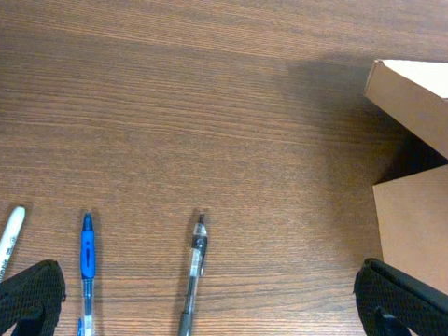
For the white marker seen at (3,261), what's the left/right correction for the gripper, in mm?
177 mm left

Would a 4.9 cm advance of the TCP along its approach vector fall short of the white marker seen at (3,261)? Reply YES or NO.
YES

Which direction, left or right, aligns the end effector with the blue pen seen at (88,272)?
left

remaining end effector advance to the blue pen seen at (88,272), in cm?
12.3 cm

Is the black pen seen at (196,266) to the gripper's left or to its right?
left

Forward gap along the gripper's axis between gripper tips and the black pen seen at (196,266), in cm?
14.0 cm

